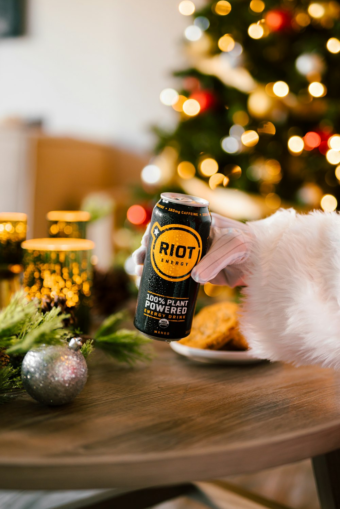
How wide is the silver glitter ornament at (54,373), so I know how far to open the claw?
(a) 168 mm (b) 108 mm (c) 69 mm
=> (c)
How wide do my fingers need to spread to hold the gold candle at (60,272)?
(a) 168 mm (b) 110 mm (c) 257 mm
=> (b)
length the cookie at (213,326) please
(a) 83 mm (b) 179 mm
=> (a)
